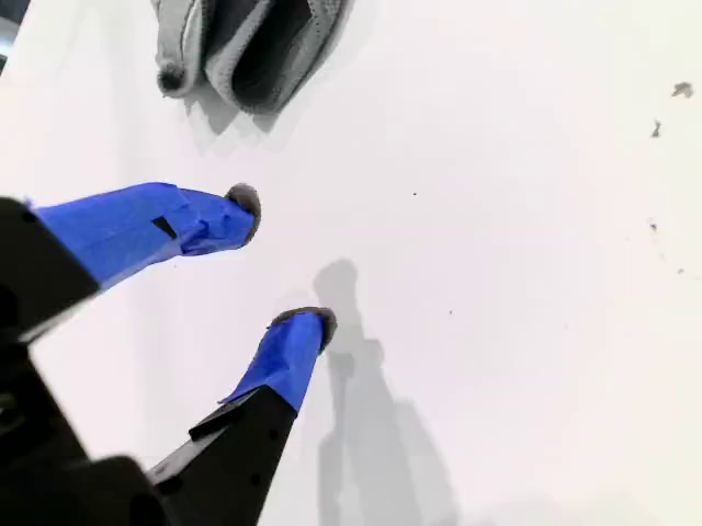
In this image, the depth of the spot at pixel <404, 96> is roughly 5.4 in.
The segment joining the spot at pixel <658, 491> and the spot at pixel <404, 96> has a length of 4.2 in.
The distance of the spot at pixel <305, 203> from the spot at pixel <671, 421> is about 4.5 in.
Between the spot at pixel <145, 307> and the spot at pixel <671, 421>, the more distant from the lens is the spot at pixel <145, 307>.
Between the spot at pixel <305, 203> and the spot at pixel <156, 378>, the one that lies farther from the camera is the spot at pixel <156, 378>.
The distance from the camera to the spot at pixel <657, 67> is 3.7 in.
